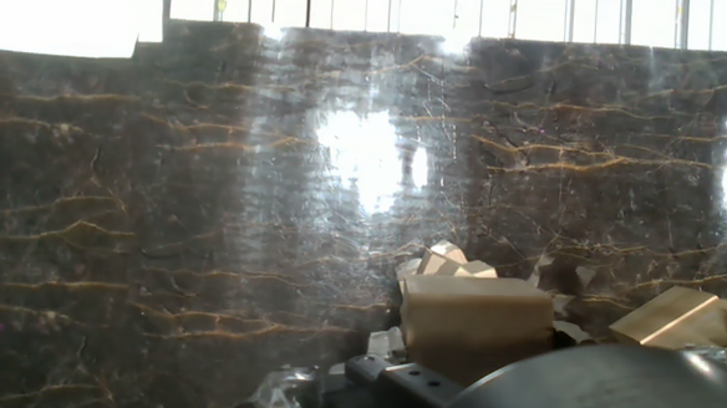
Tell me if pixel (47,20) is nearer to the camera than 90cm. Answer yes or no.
yes
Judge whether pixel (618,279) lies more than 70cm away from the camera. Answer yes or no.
no
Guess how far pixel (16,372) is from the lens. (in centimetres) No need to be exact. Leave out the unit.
44
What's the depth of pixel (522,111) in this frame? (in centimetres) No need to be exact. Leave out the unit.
44
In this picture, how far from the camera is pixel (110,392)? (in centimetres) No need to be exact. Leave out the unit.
44
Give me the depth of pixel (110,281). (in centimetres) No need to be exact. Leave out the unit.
44
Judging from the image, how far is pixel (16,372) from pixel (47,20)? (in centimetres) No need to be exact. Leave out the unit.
28
